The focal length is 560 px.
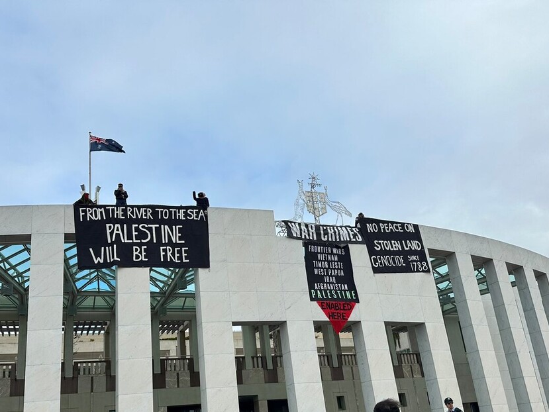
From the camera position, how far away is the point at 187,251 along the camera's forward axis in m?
19.3

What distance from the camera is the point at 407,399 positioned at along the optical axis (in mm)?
33311

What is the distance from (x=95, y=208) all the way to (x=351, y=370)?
62.5 feet

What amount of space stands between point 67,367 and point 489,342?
19.1 metres

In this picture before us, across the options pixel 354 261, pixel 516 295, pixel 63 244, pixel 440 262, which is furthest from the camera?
pixel 516 295

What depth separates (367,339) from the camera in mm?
20651

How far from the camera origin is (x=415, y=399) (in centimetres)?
3352

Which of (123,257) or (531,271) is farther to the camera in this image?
(531,271)

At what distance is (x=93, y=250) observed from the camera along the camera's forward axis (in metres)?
18.3

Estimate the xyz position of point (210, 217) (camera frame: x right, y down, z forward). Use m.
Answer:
(-2.33, 0.42, 20.10)

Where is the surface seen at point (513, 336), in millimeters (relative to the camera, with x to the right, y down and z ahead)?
(10080, 5529, 24095)

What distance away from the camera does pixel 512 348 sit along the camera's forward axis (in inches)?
944

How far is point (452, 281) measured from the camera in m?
24.4

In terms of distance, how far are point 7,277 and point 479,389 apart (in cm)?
1961

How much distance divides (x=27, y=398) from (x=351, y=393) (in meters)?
19.6

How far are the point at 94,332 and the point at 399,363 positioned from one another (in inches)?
768

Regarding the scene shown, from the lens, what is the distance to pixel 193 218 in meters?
19.9

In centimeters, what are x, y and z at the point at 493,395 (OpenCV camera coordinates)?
(846, 736, 2208)

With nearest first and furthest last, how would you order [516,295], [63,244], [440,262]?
[63,244], [440,262], [516,295]

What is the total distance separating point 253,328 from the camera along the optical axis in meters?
31.5

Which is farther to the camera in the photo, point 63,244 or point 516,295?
point 516,295

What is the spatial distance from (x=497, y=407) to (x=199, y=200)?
1390 centimetres

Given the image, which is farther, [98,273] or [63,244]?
[98,273]
